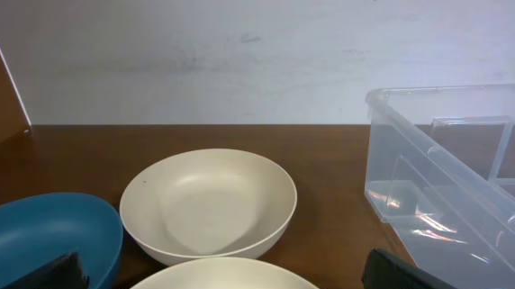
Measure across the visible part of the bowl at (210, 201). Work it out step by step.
Physical size ≈ 19.3 cm
Edge pixels: (120, 213), (296, 198)
Apparent size = √((296 − 120)² + (213 − 198)²) = 177 px
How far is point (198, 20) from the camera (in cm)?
53.6
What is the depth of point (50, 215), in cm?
34.6
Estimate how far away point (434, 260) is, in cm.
27.2
